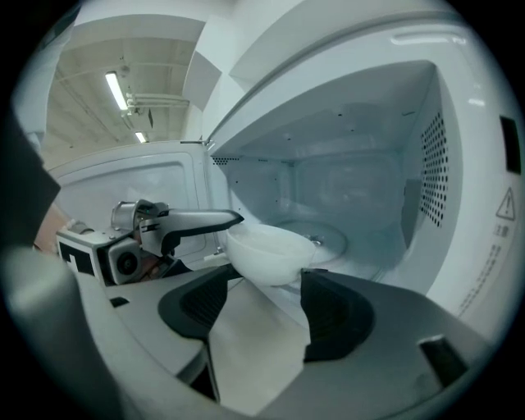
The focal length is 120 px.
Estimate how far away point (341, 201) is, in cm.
28.2
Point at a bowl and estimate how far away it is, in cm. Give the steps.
Position in the image: (268, 256)
Edge pixels: (226, 245), (308, 266)
Apparent size = sqrt((308 - 226)^2 + (266 - 245)^2) = 85 px
Physical size ≈ 7.2 cm
Depth = focal length * physical size / apparent size = 120 * 7.2 / 85 = 10.2 cm
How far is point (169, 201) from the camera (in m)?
0.194
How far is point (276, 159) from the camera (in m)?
0.318
